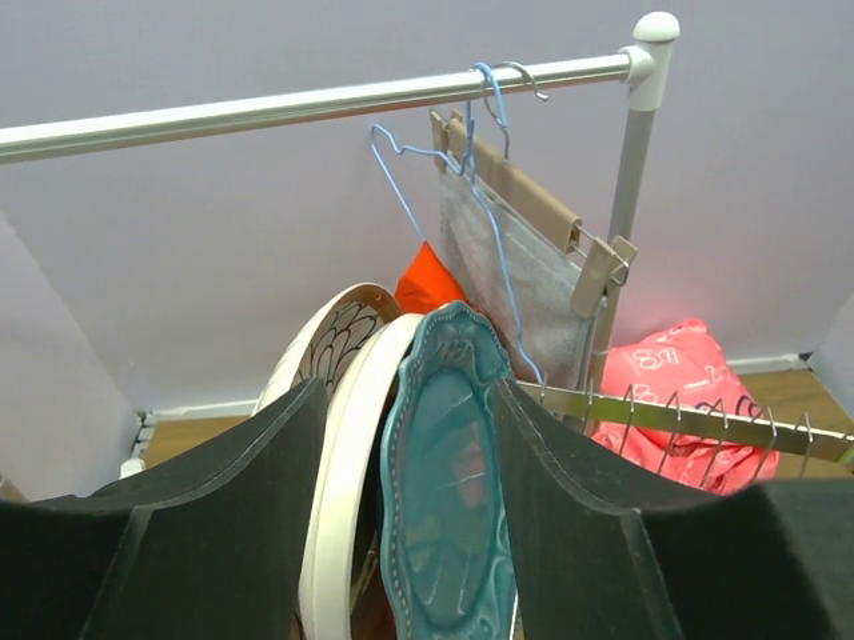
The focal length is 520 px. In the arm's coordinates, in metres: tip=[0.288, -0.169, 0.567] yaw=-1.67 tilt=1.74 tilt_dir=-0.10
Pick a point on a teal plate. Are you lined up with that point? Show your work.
Teal plate: at (446, 567)
Spot straight below the gripper: (418, 599)
Error right in the picture ≈ 0.015 m
Error up in the picture ≈ 0.034 m
Picture right, in the arm's axes = (cos(yaw), sin(yaw)) = (cos(-1.67), sin(-1.67)) = (-0.099, -0.995)
Picture up, in the arm's axes = (-sin(yaw), cos(yaw)) = (0.995, -0.099)
Move = error right × picture right + error up × picture up = 0.015 × (-0.099, -0.995) + 0.034 × (0.995, -0.099) = (0.032, -0.018) m
Goal = tip + move = (0.288, -0.169) + (0.032, -0.018) = (0.320, -0.187) m
Distance to move = √(0.032² + (-0.018)²) = 0.037 m
Lined up (within 0.02 m)? 0.037 ≥ 0.02, so no
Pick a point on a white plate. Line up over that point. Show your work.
White plate: at (356, 407)
Spot straight below the gripper: (418, 599)
Error right in the picture ≈ -0.024 m
Error up in the picture ≈ 0.037 m
Picture right, in the arm's axes = (cos(yaw), sin(yaw)) = (cos(-1.67), sin(-1.67)) = (-0.099, -0.995)
Picture up, in the arm's axes = (-sin(yaw), cos(yaw)) = (0.995, -0.099)
Move = error right × picture right + error up × picture up = -0.024 × (-0.099, -0.995) + 0.037 × (0.995, -0.099) = (0.039, 0.020) m
Goal = tip + move = (0.288, -0.169) + (0.039, 0.020) = (0.327, -0.149) m
Distance to move = √(0.039² + 0.020²) = 0.044 m
Already lined up (within 0.02 m)? 0.044 ≥ 0.02, so no
